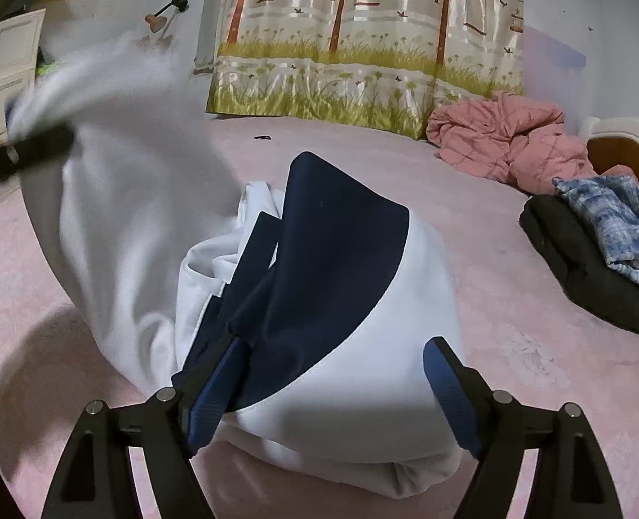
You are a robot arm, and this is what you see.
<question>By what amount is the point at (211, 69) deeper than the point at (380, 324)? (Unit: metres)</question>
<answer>1.166 m</answer>
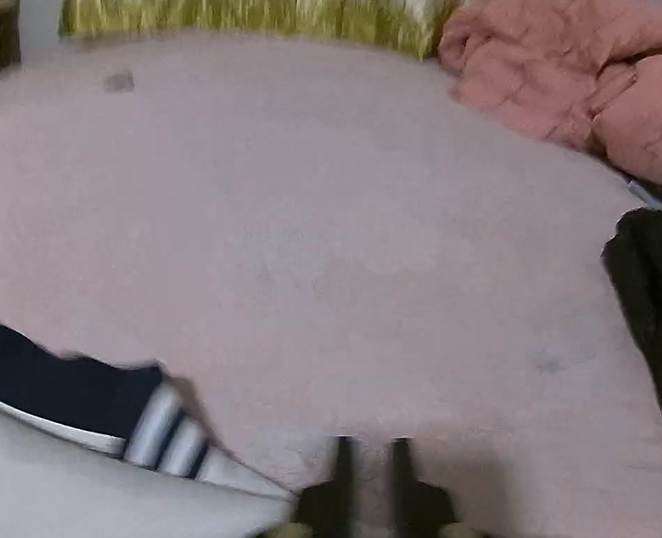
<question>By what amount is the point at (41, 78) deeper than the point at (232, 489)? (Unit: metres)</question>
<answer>0.561 m</answer>
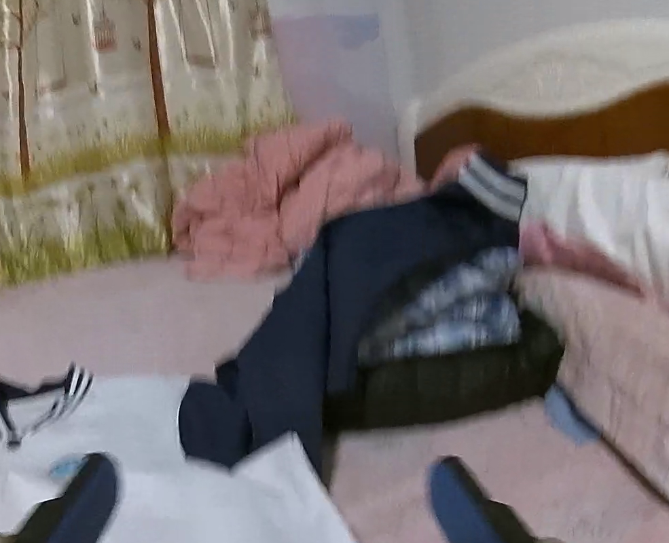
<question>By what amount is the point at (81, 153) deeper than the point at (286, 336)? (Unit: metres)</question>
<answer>0.748 m</answer>
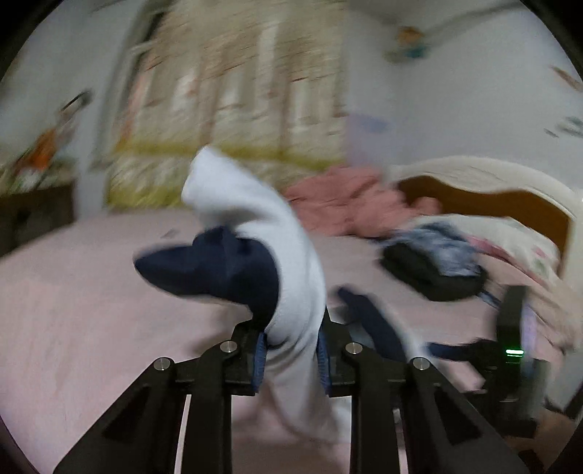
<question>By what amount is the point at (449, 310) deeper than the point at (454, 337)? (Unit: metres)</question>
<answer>0.104 m</answer>
